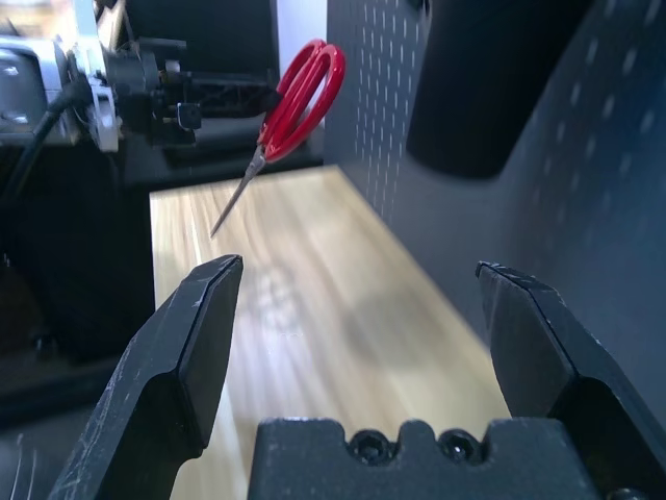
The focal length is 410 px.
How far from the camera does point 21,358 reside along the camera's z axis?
1.044 m

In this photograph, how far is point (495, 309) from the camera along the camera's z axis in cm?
11.3

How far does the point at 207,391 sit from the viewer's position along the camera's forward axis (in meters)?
0.093

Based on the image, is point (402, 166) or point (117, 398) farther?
point (402, 166)

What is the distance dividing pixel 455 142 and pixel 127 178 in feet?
2.523

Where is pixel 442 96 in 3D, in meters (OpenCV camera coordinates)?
(0.062, -0.081, 0.220)

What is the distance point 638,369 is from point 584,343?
227 millimetres

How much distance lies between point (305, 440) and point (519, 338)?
0.208 ft

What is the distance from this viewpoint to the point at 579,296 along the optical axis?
0.932ft

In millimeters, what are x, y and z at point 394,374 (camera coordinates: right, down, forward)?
(60, 113, 369)

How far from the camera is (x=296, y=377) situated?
0.359m

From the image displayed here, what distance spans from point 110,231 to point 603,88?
0.848m

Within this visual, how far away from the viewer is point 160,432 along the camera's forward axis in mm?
80

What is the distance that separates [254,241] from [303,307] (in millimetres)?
126

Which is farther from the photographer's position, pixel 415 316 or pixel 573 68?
pixel 415 316

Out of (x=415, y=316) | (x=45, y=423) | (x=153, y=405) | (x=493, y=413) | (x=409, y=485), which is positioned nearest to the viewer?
(x=409, y=485)

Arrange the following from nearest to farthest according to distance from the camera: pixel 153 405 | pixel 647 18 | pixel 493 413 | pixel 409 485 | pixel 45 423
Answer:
1. pixel 409 485
2. pixel 153 405
3. pixel 647 18
4. pixel 493 413
5. pixel 45 423

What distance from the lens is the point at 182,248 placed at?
48.6 cm

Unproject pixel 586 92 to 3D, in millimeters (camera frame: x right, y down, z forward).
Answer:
(158, -95, 250)

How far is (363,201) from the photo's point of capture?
0.596 meters

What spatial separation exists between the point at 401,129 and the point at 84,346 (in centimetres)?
92.2

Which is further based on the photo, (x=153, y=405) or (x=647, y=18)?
(x=647, y=18)

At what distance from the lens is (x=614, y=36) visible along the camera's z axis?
22.9cm
